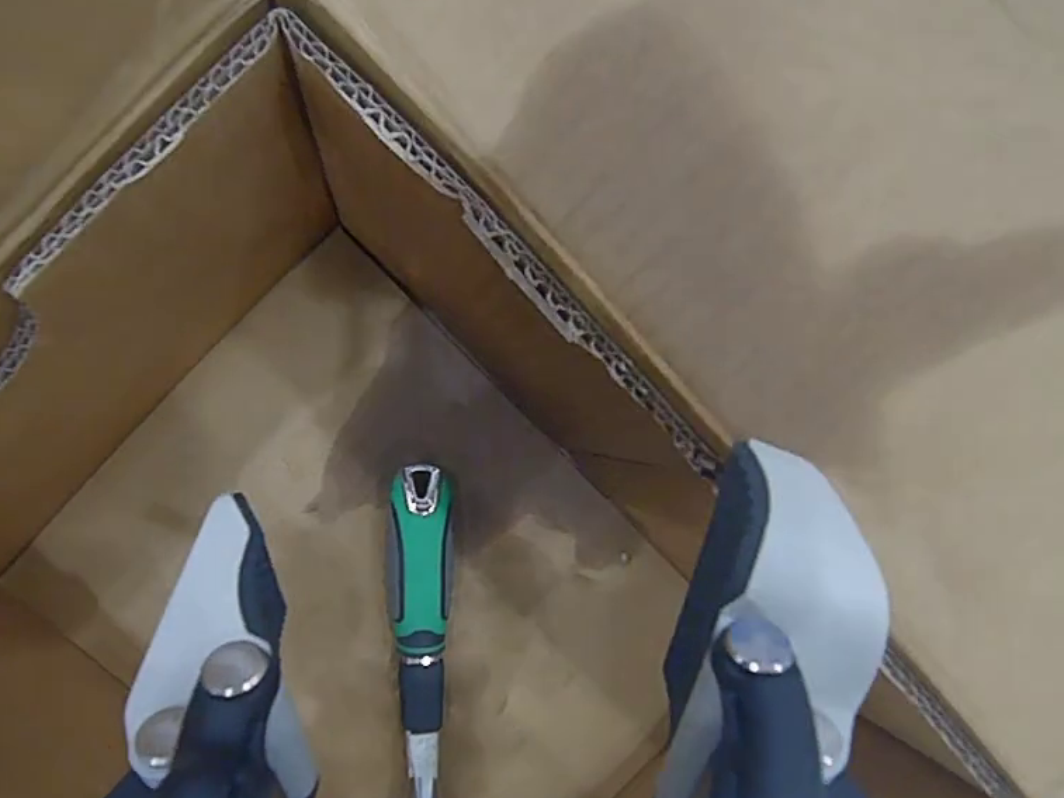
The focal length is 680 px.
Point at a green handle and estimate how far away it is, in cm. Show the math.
Position in the image: (415, 572)
Endpoints: (419, 464), (419, 656)
Apparent size = 656 - 464 = 192 px
Actual size ≈ 8.3 cm
Distance from the camera = focal length * actual size / apparent size = 680 * 8.3 / 192 = 29.4 cm
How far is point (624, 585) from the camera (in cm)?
32.5
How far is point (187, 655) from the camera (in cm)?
9.5
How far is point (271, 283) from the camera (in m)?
0.283
